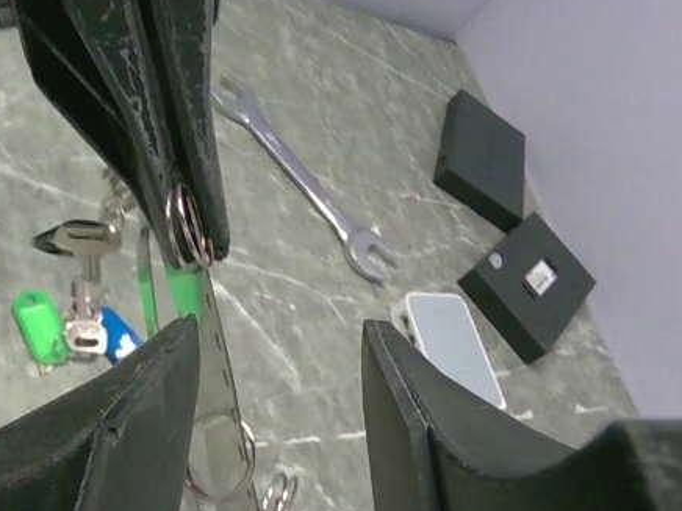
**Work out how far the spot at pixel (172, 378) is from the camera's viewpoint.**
about 116 mm

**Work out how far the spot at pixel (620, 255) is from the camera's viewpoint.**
about 724 mm

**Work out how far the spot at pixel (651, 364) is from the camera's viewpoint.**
about 687 mm

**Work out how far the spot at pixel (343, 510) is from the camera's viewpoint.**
about 439 mm

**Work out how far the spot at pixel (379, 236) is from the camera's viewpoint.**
about 606 mm

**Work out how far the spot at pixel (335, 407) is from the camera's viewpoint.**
about 480 mm

